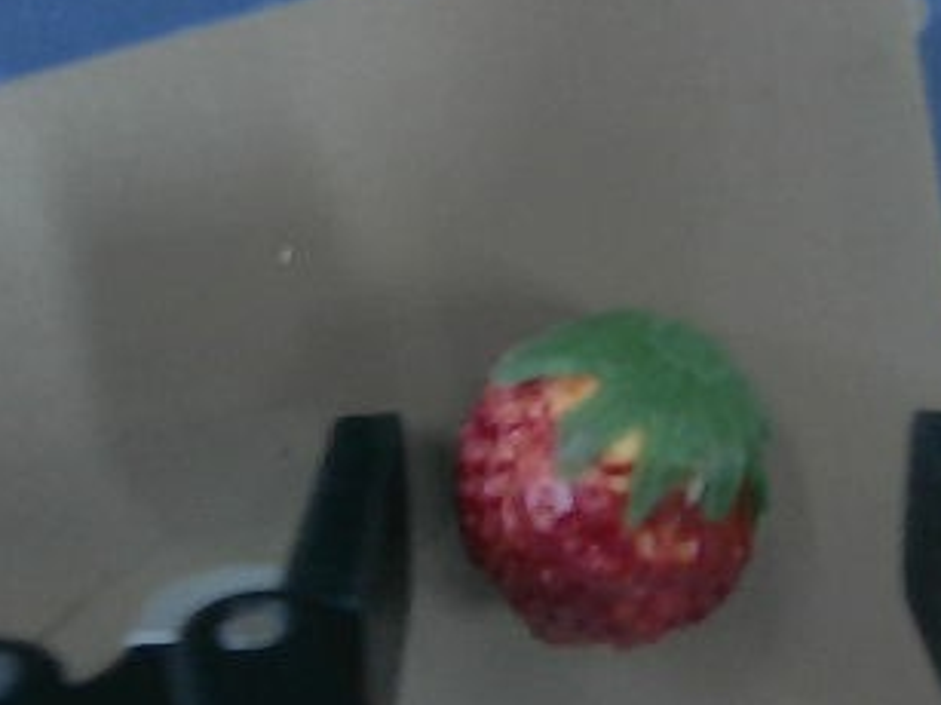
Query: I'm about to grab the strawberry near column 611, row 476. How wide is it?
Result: Close to 3.0 centimetres.
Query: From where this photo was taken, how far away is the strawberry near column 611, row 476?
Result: Maybe 13.2 centimetres.
